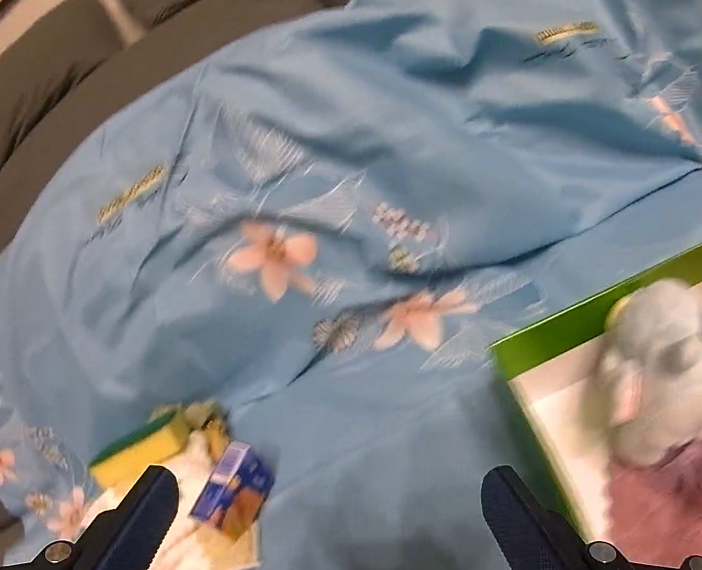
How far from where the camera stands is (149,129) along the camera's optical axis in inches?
15.36

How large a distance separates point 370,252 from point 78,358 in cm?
36.4

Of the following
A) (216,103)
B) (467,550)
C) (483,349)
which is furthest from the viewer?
(216,103)

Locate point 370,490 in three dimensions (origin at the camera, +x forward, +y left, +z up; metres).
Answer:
(0.249, -0.015, -0.141)

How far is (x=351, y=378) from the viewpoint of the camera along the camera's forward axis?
0.361m

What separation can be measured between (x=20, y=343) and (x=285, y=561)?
45.0 centimetres

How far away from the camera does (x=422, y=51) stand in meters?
0.377

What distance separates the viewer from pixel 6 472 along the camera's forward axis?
1.321 ft

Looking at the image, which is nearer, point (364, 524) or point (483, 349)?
point (364, 524)

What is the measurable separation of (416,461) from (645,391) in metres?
0.160

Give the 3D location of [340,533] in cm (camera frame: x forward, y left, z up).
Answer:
(22.9, 0.6, -16.5)

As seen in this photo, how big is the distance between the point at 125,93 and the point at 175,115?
7.22 inches

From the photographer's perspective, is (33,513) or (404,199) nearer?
(404,199)

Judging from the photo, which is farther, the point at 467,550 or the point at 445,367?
the point at 445,367

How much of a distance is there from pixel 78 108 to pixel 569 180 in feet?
2.254

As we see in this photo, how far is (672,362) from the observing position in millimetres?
148

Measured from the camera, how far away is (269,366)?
40.8 centimetres

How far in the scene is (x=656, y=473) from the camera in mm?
158

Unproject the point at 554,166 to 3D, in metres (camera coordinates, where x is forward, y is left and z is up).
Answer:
(0.399, -0.229, 0.144)

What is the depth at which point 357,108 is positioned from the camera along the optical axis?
35.0 centimetres

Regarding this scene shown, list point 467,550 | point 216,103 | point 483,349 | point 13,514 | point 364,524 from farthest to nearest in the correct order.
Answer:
1. point 13,514
2. point 216,103
3. point 483,349
4. point 364,524
5. point 467,550

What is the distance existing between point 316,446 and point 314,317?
4.95 inches

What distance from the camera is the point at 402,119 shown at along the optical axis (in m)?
0.347
